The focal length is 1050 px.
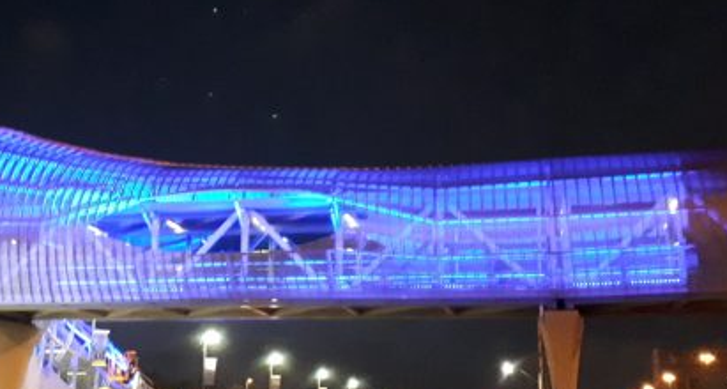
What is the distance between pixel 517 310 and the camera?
44.2 meters

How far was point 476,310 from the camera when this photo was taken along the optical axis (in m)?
44.6

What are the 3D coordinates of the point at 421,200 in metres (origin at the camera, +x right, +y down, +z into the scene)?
(2.34, 0.26, 43.23)

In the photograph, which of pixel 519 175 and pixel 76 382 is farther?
pixel 76 382

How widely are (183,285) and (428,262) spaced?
10143mm

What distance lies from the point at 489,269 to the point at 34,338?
21456 mm

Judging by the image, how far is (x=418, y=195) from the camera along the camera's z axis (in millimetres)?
43321

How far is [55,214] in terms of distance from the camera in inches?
1741

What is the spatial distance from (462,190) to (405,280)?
4.45 meters

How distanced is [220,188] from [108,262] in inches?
224

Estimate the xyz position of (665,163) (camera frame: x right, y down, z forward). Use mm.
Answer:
(11494, -1154, 41865)

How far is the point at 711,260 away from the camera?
1589 inches

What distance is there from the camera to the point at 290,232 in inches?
1947

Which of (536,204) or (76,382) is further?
(76,382)

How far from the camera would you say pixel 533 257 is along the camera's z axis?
41.2 metres

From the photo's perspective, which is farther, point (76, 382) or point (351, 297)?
point (76, 382)

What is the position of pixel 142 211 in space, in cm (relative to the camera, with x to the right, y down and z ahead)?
(-970, 73, 4538)

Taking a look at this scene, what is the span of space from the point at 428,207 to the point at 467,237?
219 centimetres

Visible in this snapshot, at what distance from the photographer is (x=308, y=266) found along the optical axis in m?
41.6

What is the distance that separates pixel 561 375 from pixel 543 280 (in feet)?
12.5

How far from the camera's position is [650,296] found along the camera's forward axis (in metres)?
41.1
